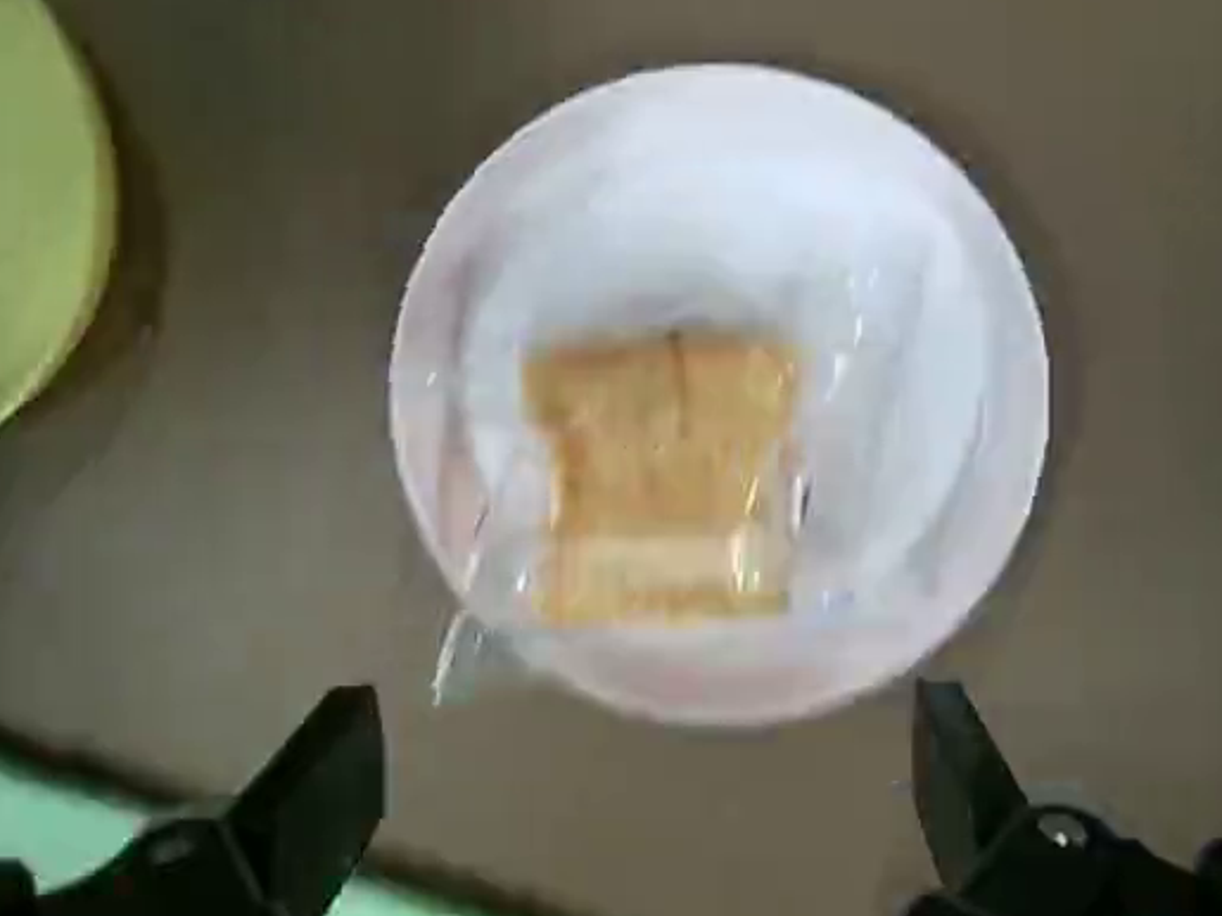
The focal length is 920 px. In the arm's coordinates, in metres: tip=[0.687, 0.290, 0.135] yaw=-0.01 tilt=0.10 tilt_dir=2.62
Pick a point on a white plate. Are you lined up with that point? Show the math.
White plate: pixel (940, 269)
Going straight down, the gripper lands at: (714, 522)
Error right in the image ≈ 0.066 m
Error up in the image ≈ 0.075 m
Image right, in the arm's axes = (cos(yaw), sin(yaw)) = (cos(-0.01), sin(-0.01)) = (1.000, -0.010)
Image up, in the arm's axes = (-sin(yaw), cos(yaw)) = (0.010, 1.000)
Move = error right × image right + error up × image up = 0.066 × (1.000, -0.010) + 0.075 × (0.010, 1.000) = (0.067, 0.074) m
Goal = tip + move = (0.687, 0.290) + (0.067, 0.074) = (0.754, 0.364) m
Distance to move = √(0.067² + 0.074²) = 0.100 m
Lined up (within 0.02 m)? 0.100 ≥ 0.02, so no
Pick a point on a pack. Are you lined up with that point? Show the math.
Pack: pixel (653, 468)
Going straight down, the gripper lands at: (714, 522)
Error right in the image ≈ -0.017 m
Error up in the image ≈ 0.017 m
Image right, in the arm's axes = (cos(yaw), sin(yaw)) = (cos(-0.01), sin(-0.01)) = (1.000, -0.010)
Image up, in the arm's axes = (-sin(yaw), cos(yaw)) = (0.010, 1.000)
Move = error right × image right + error up × image up = -0.017 × (1.000, -0.010) + 0.017 × (0.010, 1.000) = (-0.017, 0.017) m
Goal = tip + move = (0.687, 0.290) + (-0.017, 0.017) = (0.670, 0.307) m
Distance to move = √((-0.017)² + 0.017²) = 0.024 m
Lined up (within 0.02 m)? 0.024 ≥ 0.02, so no
